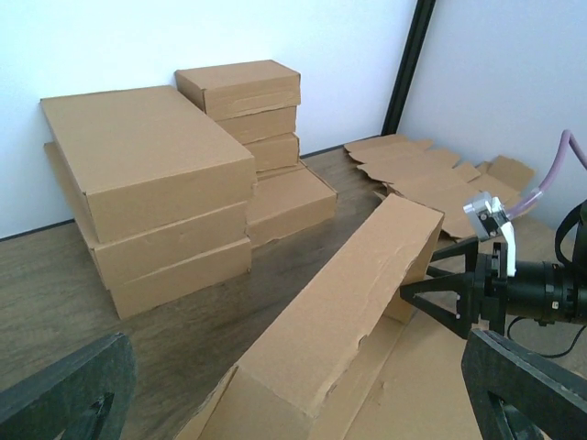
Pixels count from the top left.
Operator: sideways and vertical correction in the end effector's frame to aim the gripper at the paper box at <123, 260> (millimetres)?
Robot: Left 190mm; down 129mm
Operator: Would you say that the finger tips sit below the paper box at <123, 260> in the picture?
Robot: Yes
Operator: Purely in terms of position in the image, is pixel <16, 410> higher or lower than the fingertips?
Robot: Lower
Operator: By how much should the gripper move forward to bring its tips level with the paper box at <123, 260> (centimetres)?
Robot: 26.4cm
